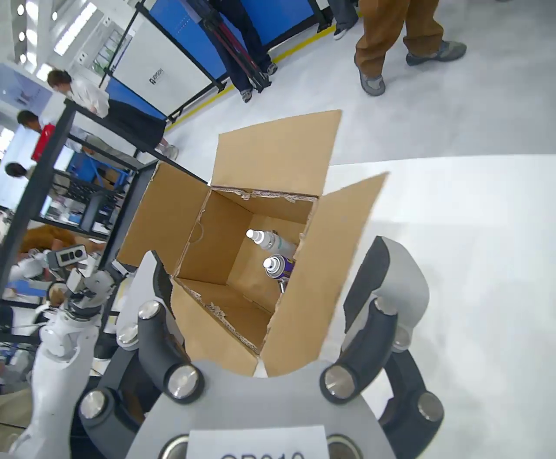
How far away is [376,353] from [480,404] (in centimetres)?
33.6

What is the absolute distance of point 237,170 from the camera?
429mm

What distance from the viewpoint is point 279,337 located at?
25.4 cm

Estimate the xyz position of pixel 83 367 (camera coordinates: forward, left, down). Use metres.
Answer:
(0.421, 0.409, 0.296)

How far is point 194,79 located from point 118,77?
1.108m

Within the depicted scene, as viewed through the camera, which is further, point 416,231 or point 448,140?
point 448,140

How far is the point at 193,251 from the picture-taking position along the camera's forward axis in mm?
496

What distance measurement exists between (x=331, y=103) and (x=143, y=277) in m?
1.739

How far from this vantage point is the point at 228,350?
294mm

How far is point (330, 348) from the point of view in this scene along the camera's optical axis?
14.48 inches

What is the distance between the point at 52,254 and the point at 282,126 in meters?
0.507

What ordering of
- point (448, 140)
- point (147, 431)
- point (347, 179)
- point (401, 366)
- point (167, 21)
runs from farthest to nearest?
point (167, 21) > point (448, 140) > point (347, 179) > point (401, 366) > point (147, 431)

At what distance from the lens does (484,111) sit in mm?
877

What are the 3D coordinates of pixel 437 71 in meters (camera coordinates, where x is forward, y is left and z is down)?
(1.077, -0.918, -0.883)

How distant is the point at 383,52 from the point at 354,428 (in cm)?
146.0

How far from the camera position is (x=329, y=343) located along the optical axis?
37.3 cm

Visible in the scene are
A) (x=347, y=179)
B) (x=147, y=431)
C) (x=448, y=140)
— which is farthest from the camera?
(x=448, y=140)

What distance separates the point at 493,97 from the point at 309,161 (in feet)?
4.060

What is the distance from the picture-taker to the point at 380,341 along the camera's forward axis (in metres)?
0.066

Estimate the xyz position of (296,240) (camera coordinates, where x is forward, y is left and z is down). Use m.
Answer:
(0.479, -0.050, 0.030)

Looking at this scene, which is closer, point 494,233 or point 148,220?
point 494,233

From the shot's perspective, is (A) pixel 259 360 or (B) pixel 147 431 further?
(A) pixel 259 360

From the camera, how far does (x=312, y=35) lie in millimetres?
1917
